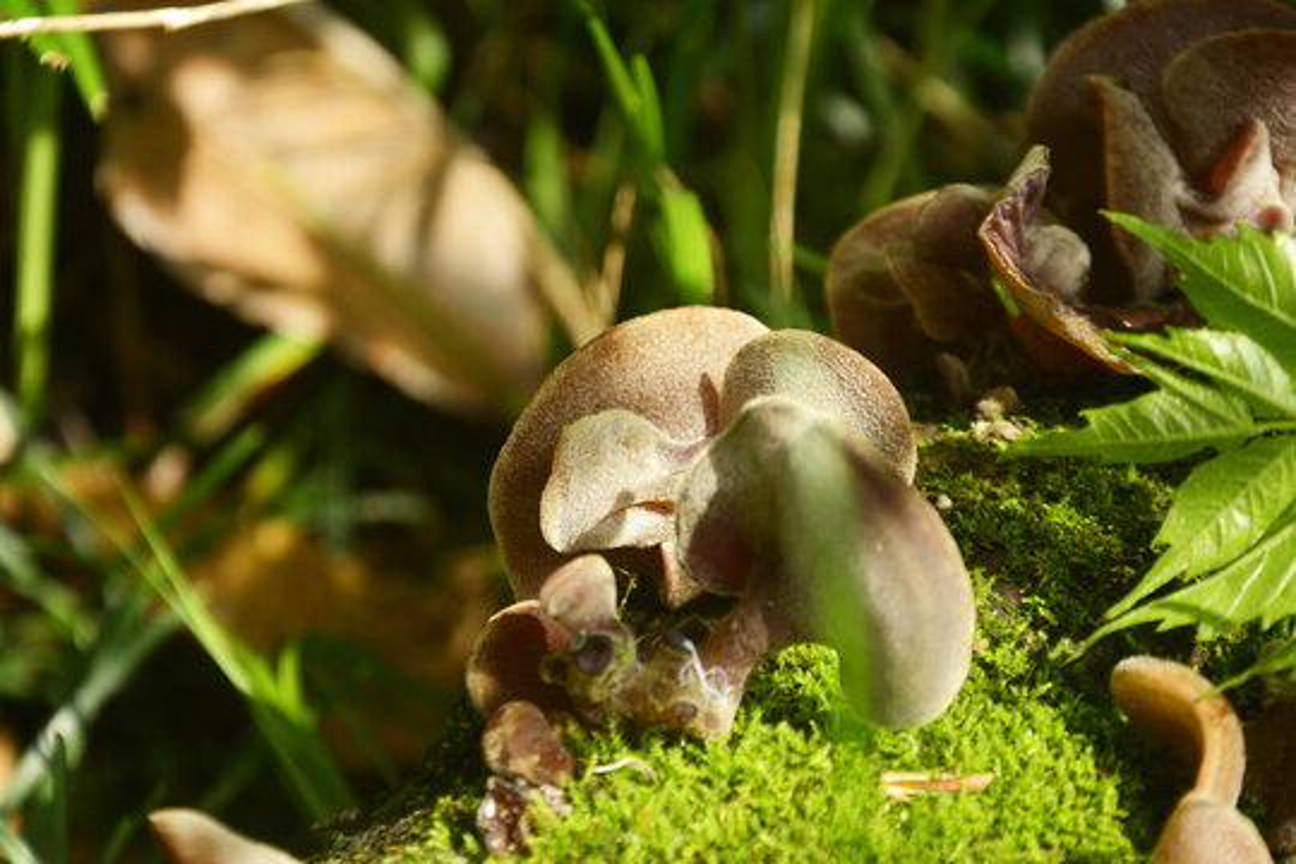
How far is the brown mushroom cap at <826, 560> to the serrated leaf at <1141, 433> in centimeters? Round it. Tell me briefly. Around 4 cm.
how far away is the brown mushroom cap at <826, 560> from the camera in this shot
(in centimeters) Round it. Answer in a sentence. It's 16 cm away.
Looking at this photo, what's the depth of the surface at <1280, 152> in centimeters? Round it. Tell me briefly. Roughly 21 cm.
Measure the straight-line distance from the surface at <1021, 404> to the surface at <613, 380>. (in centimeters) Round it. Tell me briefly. Just about 5 cm.
